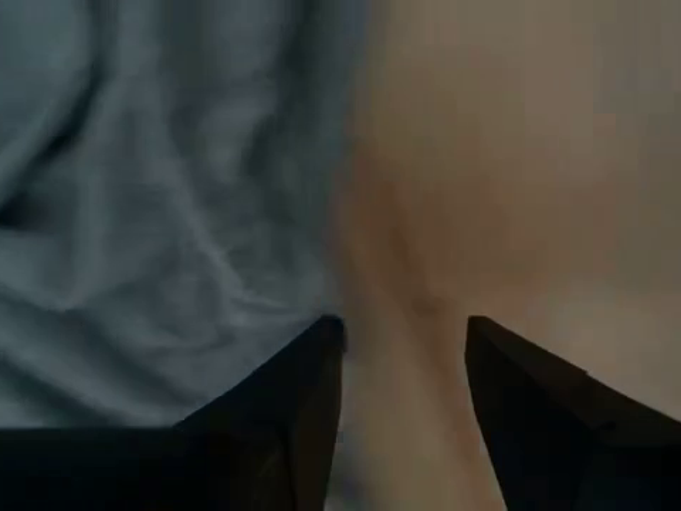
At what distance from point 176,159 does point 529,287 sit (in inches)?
4.33

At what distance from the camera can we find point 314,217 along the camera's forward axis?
0.458 feet

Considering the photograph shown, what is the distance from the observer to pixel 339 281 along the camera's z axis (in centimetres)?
14.4

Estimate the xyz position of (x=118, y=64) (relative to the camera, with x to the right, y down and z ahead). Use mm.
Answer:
(-63, -54, 134)

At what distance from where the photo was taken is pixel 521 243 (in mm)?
124

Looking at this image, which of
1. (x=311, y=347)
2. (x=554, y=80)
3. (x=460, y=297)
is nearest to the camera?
(x=311, y=347)

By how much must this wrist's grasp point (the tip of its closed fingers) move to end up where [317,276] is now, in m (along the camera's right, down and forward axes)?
(-0.024, -0.014, 0.037)

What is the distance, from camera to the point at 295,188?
138 mm

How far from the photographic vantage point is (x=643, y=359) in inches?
4.88

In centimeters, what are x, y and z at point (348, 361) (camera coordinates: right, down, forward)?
(0.3, 3.5, 15.2)

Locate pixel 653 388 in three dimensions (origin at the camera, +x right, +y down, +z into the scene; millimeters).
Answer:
(90, 38, 125)

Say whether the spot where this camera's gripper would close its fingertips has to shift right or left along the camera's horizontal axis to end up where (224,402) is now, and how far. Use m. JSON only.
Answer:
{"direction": "left", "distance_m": 0.033}

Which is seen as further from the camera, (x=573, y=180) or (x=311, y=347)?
(x=573, y=180)

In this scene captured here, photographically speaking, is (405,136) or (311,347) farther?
(405,136)

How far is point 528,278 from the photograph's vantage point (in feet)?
0.415

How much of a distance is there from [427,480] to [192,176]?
13.2cm

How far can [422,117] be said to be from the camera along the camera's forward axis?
4.79 inches

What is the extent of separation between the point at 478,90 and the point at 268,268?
3.21 inches

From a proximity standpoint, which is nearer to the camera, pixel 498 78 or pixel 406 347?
pixel 498 78

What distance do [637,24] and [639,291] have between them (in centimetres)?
6.7

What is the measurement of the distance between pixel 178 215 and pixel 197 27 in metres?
0.054

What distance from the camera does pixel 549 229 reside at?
0.397ft

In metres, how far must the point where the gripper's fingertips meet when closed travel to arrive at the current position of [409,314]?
0.031

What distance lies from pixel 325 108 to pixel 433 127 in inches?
1.18

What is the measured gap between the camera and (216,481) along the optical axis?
0.037 m

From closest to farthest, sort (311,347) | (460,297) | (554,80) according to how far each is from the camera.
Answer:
(311,347)
(554,80)
(460,297)

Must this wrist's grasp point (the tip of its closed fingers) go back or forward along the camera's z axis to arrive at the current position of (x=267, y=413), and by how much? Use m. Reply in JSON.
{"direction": "back", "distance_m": 0.047}
